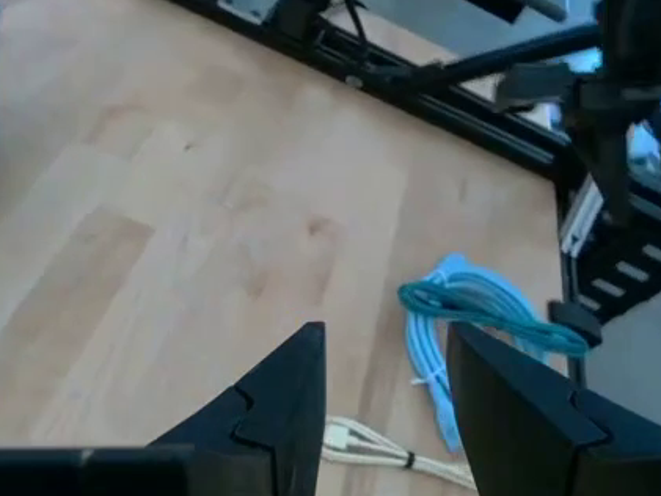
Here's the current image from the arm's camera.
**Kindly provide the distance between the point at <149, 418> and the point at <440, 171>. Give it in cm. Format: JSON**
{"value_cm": 38.3}

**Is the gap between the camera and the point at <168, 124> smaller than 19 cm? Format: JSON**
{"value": false}

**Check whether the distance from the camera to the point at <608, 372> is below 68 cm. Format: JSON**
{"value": false}

